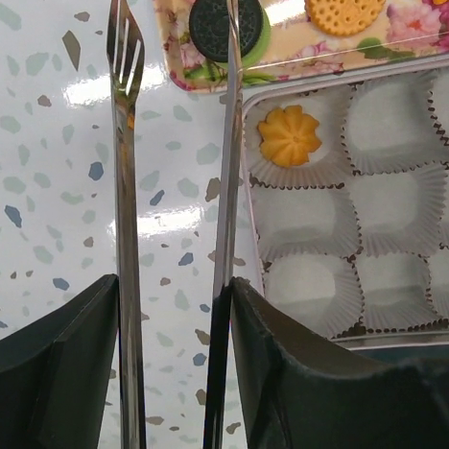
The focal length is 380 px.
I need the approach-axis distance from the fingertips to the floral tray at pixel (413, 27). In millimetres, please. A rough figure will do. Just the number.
170
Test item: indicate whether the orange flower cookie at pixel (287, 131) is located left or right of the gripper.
right
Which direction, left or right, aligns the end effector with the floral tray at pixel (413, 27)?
right
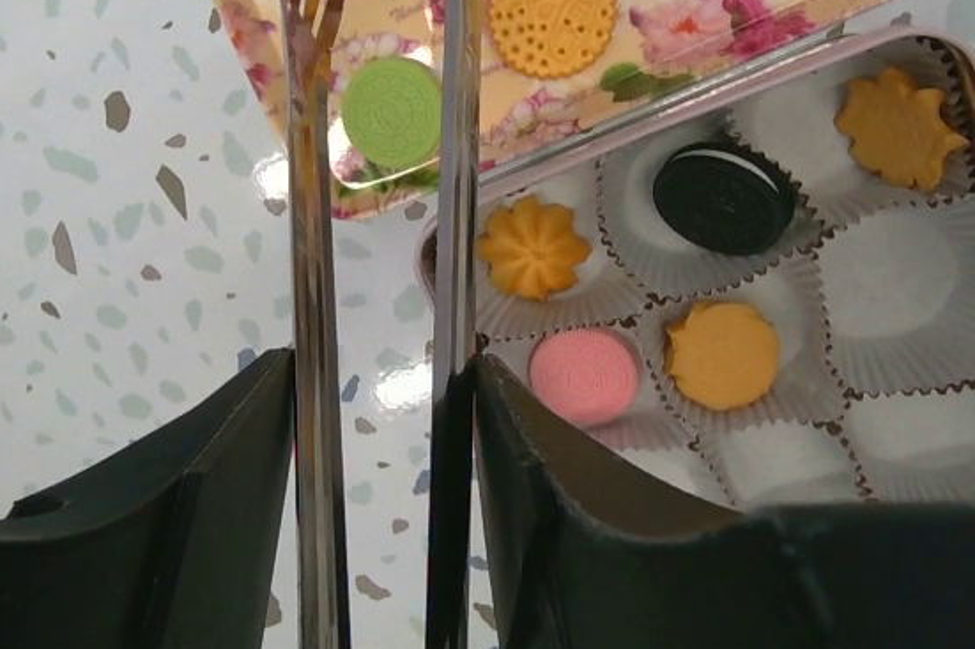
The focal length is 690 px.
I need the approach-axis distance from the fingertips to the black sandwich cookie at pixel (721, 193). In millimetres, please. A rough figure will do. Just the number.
91
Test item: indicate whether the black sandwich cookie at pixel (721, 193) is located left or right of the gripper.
right
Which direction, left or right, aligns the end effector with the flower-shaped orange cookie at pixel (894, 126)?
right
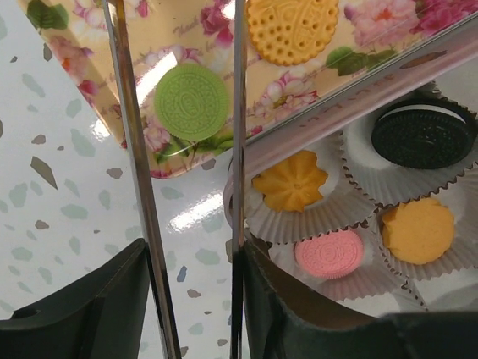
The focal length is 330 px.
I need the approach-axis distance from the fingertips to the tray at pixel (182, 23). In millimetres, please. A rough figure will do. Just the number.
112
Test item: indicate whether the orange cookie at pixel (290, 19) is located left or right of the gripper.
right
